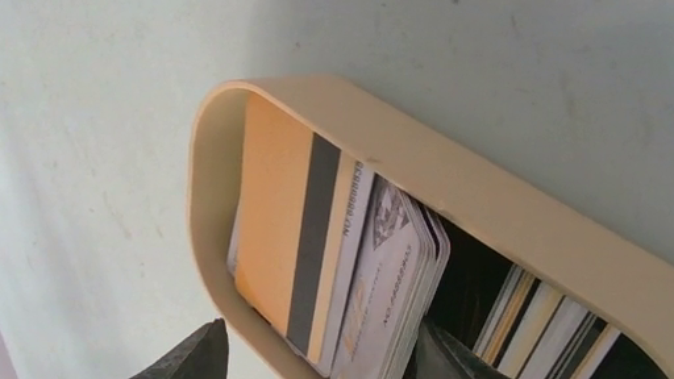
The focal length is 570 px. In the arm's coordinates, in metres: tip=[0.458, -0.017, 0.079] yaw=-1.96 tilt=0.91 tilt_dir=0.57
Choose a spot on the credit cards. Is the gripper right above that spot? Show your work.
Credit cards: at (382, 308)
Spot straight below the gripper: (374, 307)
Offset right in the picture: about 0.003 m
Offset up in the picture: about 0.001 m
Picture right, in the arm's axes = (cos(yaw), sin(yaw)) = (cos(-1.96), sin(-1.96)) = (-0.379, -0.925)
Picture up, in the arm's axes = (-sin(yaw), cos(yaw)) = (0.925, -0.379)
Move = offset right * picture right + offset up * picture up = 0.003 * (-0.379, -0.925) + 0.001 * (0.925, -0.379) = (0.000, -0.003) m
New position = tip + move = (0.458, -0.017) + (0.000, -0.003) = (0.458, -0.020) m
Length of the move = sqrt(0.000^2 + (-0.003)^2) = 0.003 m
Lined up (within 0.02 m)? 0.003 < 0.02, so yes
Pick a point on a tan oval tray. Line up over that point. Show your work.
Tan oval tray: at (578, 262)
Spot straight below the gripper: (374, 307)
Offset right in the picture: about 0.048 m
Offset up in the picture: about 0.025 m
Picture right, in the arm's axes = (cos(yaw), sin(yaw)) = (cos(-1.96), sin(-1.96)) = (-0.379, -0.925)
Picture up, in the arm's axes = (-sin(yaw), cos(yaw)) = (0.925, -0.379)
Move = offset right * picture right + offset up * picture up = 0.048 * (-0.379, -0.925) + 0.025 * (0.925, -0.379) = (0.005, -0.054) m
New position = tip + move = (0.458, -0.017) + (0.005, -0.054) = (0.463, -0.071) m
Length of the move = sqrt(0.005^2 + (-0.054)^2) = 0.054 m
Lined up already (within 0.02 m)? 0.054 >= 0.02, so no
